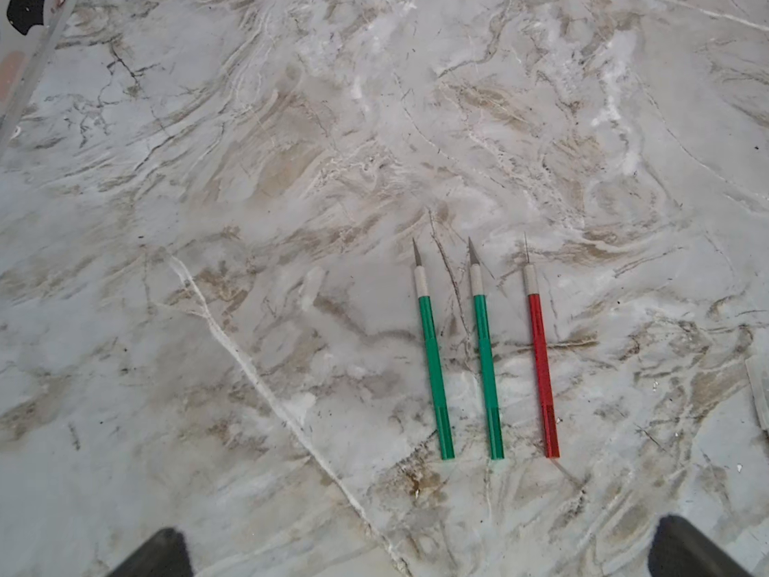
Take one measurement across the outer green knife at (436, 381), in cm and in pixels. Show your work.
Actual size: about 13.0 cm
Edge pixels: (416, 244), (448, 459)
Size in the image = sqrt((448 - 416)^2 + (459 - 244)^2) = 217 px
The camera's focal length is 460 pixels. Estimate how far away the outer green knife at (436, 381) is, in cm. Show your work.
Depth = focal length * actual size / size in the image = 460 * 13.0 / 217 = 27.6 cm
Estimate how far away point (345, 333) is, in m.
0.295
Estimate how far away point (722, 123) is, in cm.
35.8
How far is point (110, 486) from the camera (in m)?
0.262
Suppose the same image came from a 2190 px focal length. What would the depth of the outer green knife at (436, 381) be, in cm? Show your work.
Depth = focal length * actual size / size in the image = 2190 * 13.0 / 217 = 131.2 cm
